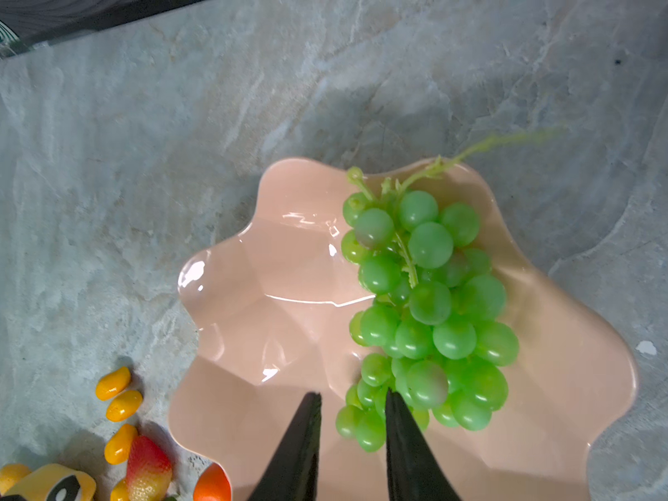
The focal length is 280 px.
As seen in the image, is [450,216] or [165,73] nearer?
[450,216]

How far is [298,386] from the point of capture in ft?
0.734

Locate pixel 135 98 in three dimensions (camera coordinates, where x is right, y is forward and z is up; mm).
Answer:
(-215, 318, 155)

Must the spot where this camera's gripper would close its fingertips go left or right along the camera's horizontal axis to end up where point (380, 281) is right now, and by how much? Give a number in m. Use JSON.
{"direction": "right", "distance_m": 0.019}

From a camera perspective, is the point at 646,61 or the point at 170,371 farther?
the point at 170,371

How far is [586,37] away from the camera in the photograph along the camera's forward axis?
0.158m

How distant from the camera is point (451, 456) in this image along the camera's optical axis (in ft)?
0.567

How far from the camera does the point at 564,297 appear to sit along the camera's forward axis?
0.382ft

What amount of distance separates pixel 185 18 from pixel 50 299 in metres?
0.361

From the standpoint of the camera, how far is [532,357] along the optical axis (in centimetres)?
13.7

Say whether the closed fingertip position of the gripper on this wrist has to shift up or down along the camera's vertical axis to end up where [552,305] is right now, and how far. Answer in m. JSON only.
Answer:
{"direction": "up", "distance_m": 0.026}

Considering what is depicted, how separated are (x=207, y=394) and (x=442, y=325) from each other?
0.575 ft

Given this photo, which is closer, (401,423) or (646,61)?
(401,423)

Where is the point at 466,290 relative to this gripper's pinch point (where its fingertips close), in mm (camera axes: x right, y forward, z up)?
(52, 24, 33)

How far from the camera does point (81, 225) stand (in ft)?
1.169

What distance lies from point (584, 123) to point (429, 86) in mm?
97

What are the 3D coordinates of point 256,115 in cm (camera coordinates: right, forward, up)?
(-6.7, 25.3, 11.2)

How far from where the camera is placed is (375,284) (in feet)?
0.467

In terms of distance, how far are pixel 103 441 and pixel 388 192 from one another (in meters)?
0.425

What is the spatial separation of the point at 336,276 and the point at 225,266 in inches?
3.06

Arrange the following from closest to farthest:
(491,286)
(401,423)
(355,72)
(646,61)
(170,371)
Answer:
(401,423), (491,286), (646,61), (355,72), (170,371)

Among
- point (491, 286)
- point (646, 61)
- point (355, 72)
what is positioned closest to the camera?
point (491, 286)

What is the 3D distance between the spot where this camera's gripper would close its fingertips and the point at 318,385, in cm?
13.9

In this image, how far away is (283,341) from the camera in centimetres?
22.4

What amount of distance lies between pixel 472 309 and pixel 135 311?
342 mm

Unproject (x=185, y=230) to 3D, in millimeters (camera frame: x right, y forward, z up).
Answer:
(-146, 289, 19)

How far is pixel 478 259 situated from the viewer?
125mm
